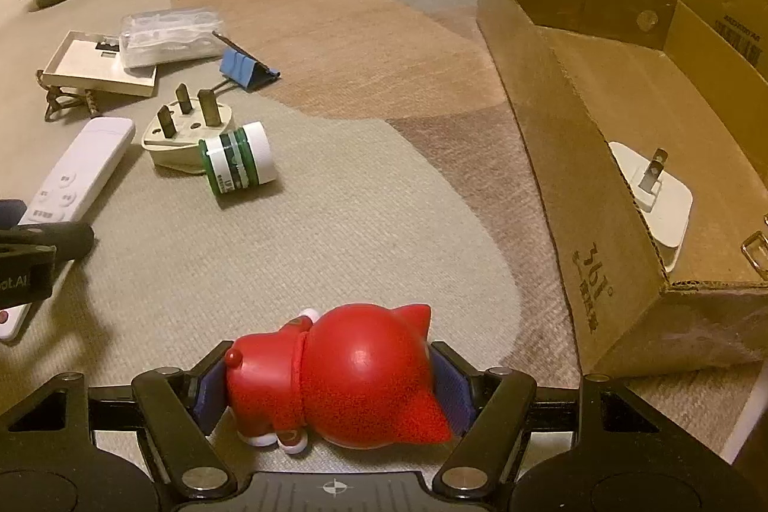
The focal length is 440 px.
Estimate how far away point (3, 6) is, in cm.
59.4
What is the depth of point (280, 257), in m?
0.195
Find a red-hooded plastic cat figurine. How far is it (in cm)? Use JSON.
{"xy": [350, 373], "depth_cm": 10.6}
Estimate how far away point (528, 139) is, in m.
0.228
